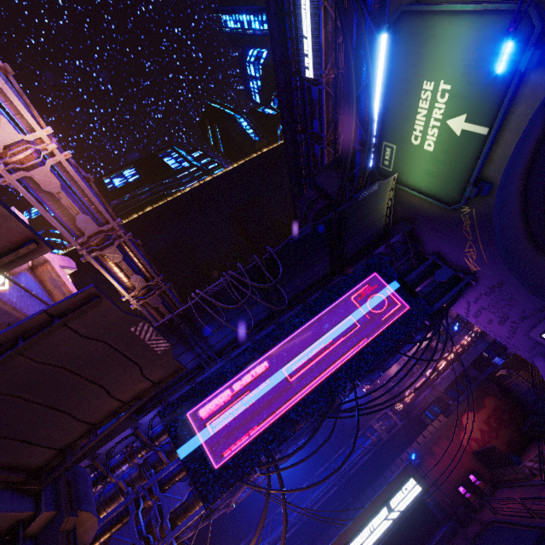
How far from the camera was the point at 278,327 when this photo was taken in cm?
1412

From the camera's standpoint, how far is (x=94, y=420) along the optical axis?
274 inches

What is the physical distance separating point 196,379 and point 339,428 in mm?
34019

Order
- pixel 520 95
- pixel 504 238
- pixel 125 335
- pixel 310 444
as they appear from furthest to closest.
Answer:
pixel 310 444 → pixel 504 238 → pixel 520 95 → pixel 125 335

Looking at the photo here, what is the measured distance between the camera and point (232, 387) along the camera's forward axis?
42.2 ft

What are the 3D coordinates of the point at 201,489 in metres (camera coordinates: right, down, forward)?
(-2.93, 8.92, 11.21)

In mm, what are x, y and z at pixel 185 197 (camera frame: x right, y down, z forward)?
(-24644, -21278, 76938)

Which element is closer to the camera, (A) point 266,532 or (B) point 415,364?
(B) point 415,364

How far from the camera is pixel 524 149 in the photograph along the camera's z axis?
11.7 meters

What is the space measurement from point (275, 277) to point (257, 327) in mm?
3133

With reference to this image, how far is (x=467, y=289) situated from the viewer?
15.7 meters

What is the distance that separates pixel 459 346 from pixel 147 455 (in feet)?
120

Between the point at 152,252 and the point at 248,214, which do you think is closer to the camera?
the point at 152,252

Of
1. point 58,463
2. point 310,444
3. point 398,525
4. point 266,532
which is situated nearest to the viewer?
point 58,463

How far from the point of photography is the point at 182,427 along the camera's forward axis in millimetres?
12133

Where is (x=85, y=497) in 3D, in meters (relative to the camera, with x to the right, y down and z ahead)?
(-5.40, 6.50, 7.87)

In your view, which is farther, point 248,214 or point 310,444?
point 248,214

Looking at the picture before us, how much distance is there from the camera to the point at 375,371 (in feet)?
47.6

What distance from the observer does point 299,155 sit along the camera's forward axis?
48.1 m

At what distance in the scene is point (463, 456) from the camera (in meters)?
27.9

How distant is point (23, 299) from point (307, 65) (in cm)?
4081

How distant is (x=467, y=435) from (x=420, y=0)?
36624mm

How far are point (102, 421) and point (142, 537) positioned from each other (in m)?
8.05
